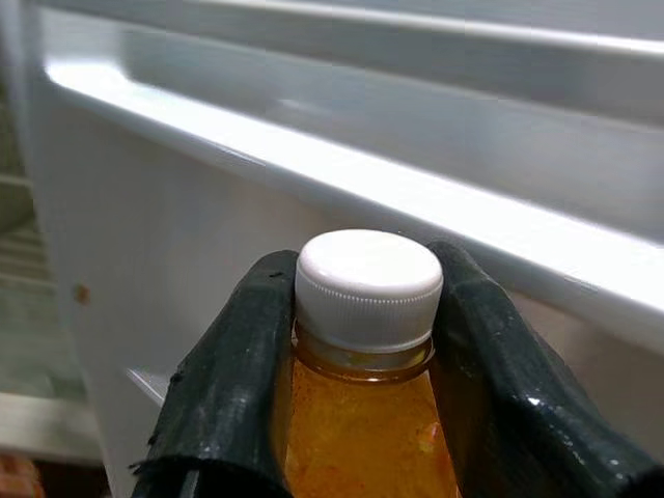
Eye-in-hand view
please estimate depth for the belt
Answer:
I don't see the belt anywhere in the frame.
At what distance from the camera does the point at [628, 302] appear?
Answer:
It's 9.3 centimeters away.
